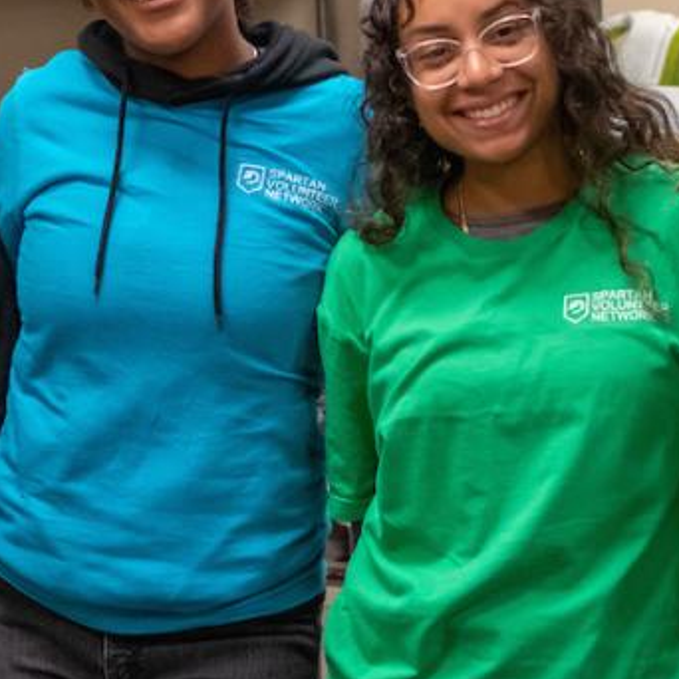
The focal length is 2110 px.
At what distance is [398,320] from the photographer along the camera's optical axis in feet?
5.66

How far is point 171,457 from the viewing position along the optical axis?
1839mm

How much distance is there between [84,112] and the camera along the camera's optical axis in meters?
1.96

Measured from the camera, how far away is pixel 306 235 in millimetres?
1894

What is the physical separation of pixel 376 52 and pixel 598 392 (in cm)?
39

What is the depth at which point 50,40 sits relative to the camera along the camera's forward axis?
4421mm

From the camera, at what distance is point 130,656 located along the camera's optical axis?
6.05 feet

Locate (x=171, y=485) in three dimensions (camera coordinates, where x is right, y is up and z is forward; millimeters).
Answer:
(-145, -126, 1837)

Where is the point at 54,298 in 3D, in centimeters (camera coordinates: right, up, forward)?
(-25, 4, 187)

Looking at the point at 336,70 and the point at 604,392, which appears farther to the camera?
the point at 336,70

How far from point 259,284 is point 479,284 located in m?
0.23

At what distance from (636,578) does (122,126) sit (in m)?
0.64

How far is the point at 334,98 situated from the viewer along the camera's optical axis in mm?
1972

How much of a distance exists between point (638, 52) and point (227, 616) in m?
2.02

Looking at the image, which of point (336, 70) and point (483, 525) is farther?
point (336, 70)

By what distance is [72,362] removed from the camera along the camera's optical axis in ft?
6.16

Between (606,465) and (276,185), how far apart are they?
1.43 ft

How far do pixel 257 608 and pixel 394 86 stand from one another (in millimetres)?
470

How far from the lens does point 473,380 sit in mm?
1664

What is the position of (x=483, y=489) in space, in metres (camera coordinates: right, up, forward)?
(0.11, -0.12, 1.67)
